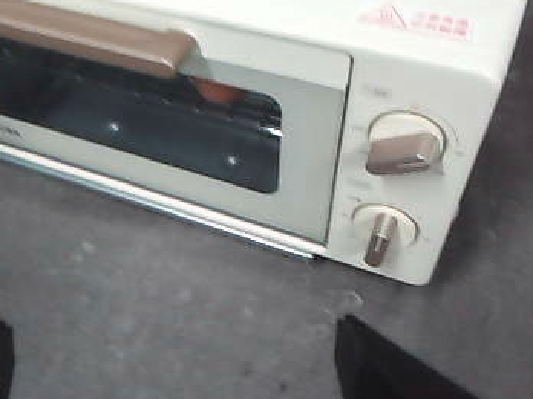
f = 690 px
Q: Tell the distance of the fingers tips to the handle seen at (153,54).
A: 9.2 in.
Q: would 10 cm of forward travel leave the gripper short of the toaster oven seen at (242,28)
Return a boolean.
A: True
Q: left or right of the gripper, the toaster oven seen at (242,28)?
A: Right.
